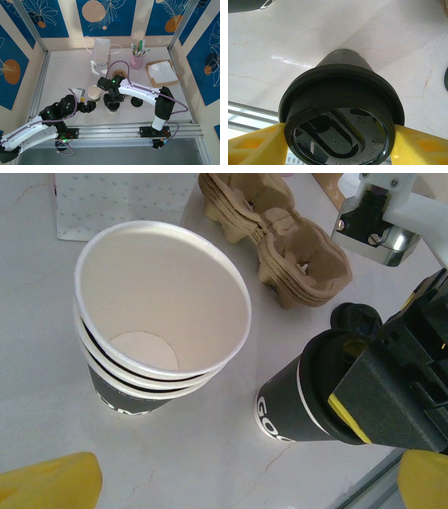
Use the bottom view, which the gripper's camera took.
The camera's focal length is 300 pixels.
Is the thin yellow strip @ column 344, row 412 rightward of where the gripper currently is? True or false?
true
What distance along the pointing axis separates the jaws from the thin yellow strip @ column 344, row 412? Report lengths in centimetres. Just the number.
6.8
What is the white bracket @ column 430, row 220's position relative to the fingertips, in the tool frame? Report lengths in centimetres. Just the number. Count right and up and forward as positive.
[+8.2, +6.9, +7.8]
